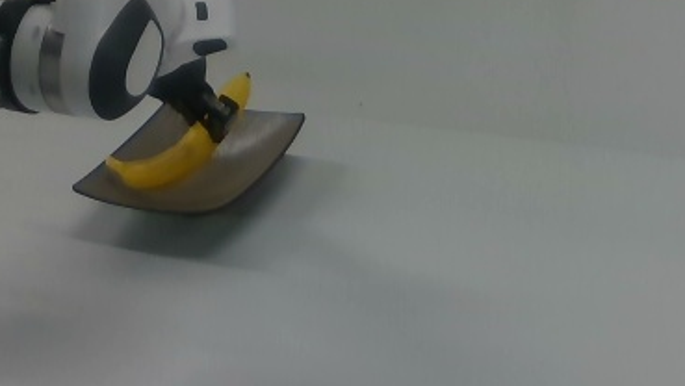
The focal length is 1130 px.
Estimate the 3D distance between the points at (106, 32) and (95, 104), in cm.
6.3
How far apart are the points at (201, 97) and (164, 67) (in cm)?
8.6
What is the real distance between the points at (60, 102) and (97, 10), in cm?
8.7
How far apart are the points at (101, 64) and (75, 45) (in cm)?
2.6
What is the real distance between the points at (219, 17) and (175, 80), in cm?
8.7
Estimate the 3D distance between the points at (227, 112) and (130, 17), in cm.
22.0
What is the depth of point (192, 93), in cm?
116.8
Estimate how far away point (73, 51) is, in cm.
95.4
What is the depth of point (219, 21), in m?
1.092
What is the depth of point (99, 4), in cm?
96.2
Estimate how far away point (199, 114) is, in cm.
121.5
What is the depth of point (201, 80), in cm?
116.5
